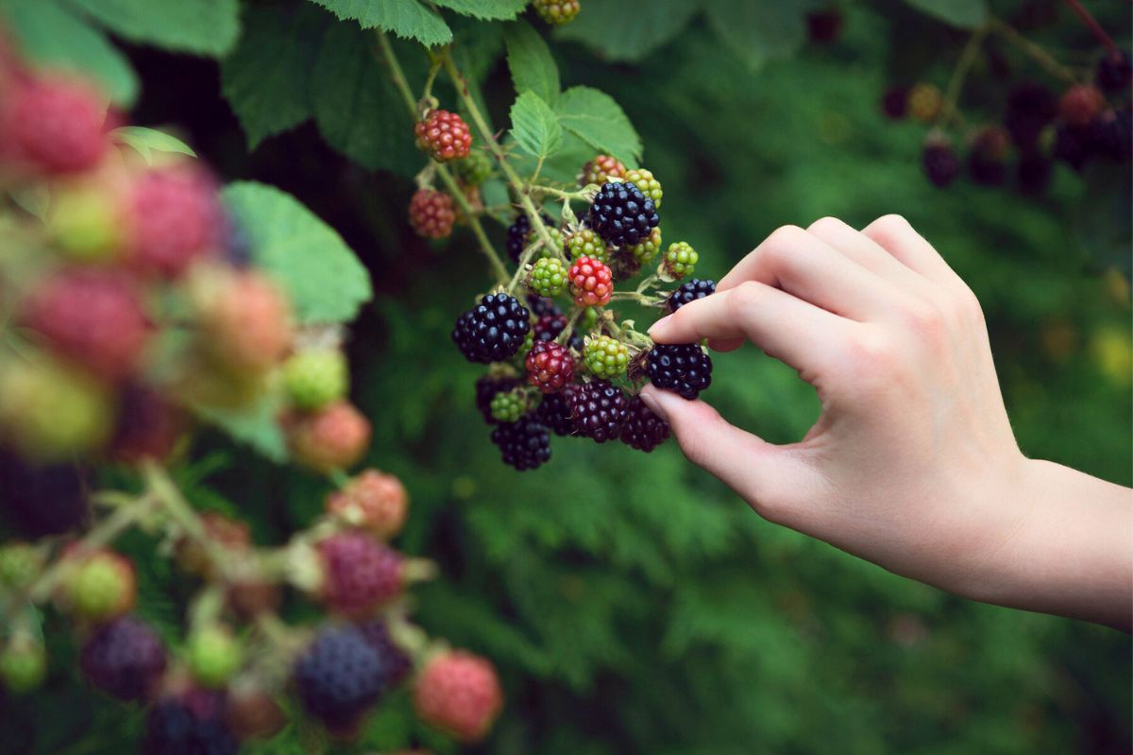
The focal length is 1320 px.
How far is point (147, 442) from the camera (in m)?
0.227
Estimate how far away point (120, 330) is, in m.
0.212
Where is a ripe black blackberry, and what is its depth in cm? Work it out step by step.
Pixel: (339, 676)
Endpoints: (333, 728), (345, 627)
Size in pixels = √((345 - 333)² + (728 - 627)²) = 102 px
Real size ≈ 1.9 cm
Depth = focal length · real size / size in pixels = 1320 · 1.9 / 102 = 24.6 cm
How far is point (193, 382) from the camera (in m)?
0.228
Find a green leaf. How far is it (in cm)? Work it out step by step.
Pixel: (300, 253)
Endpoints: (236, 182), (356, 314)
Size in pixels = √((356 - 236)² + (314 - 182)²) = 178 px
Real size ≈ 3.6 cm
Depth = focal length · real size / size in pixels = 1320 · 3.6 / 178 = 26.7 cm
